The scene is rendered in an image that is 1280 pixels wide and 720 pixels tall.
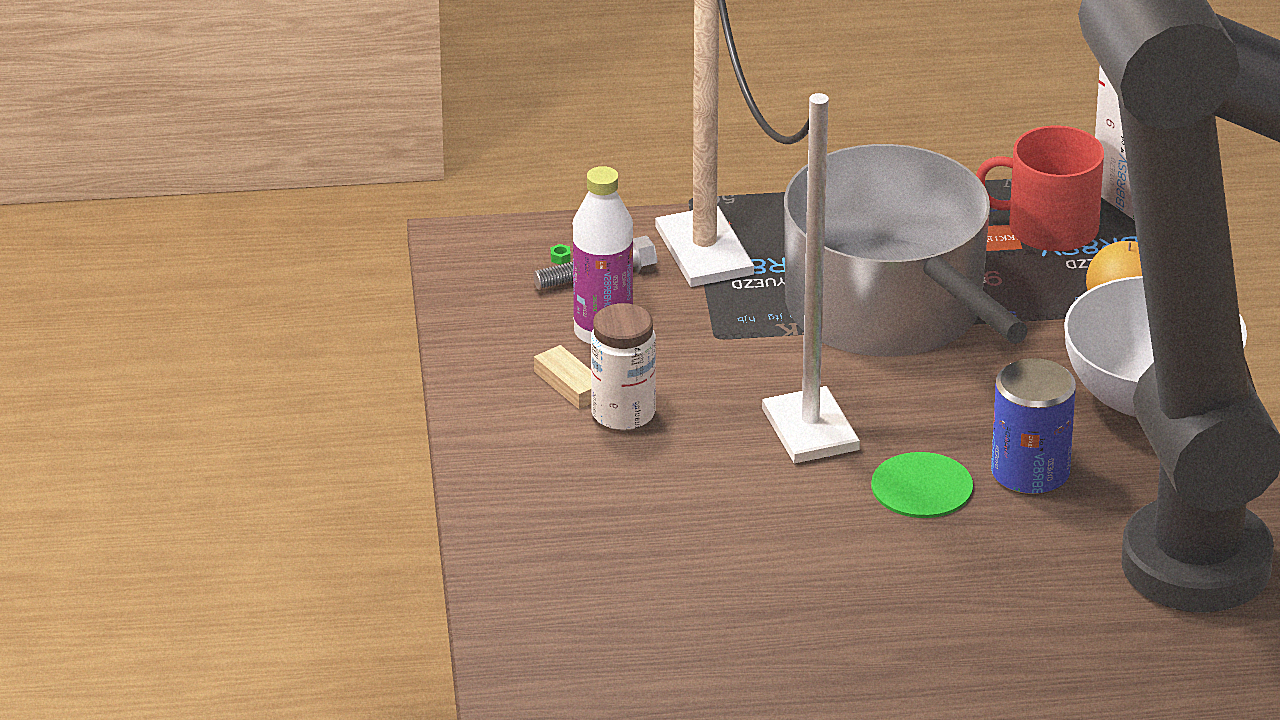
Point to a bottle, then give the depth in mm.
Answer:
(601, 251), 4733 mm

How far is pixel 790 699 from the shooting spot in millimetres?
4381

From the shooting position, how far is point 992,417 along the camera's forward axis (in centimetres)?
470.9

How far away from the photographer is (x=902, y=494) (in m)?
4.608

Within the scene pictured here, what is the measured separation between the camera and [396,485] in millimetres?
5666

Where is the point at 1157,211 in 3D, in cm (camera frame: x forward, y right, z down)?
(423.2, 44.4, -12.7)

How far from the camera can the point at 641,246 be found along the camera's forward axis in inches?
192.13

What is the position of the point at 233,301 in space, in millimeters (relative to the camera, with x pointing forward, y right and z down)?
(5952, -490, -71)

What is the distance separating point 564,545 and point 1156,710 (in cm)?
57.6

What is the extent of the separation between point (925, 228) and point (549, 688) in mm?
765

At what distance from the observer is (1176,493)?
444.0 centimetres

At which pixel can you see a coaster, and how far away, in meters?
(922, 485), 4.619 meters

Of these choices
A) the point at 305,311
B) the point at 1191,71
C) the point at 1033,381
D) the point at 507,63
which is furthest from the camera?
the point at 507,63

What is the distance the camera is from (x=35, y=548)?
18.288ft

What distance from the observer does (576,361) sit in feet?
15.585

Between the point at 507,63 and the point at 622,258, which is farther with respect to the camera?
the point at 507,63

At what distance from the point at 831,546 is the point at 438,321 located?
512 millimetres

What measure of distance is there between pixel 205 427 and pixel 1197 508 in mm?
1658

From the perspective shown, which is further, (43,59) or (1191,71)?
(43,59)
